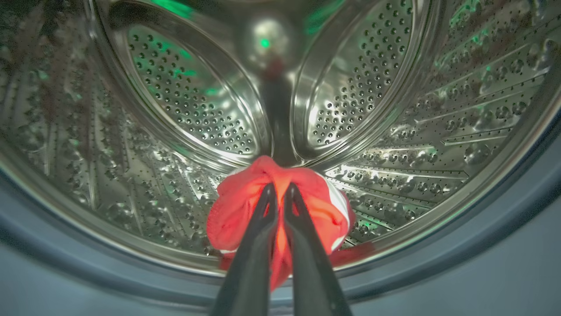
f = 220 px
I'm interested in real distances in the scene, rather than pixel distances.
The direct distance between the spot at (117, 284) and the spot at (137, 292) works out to 0.016 m.
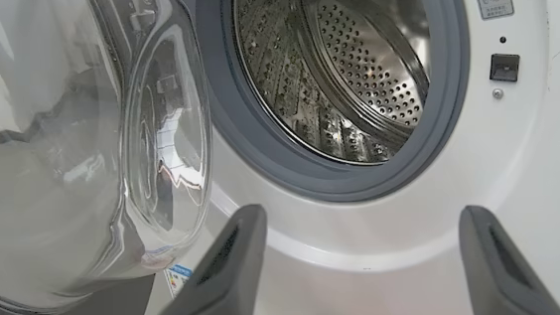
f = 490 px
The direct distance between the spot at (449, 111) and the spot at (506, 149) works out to 0.056 m.
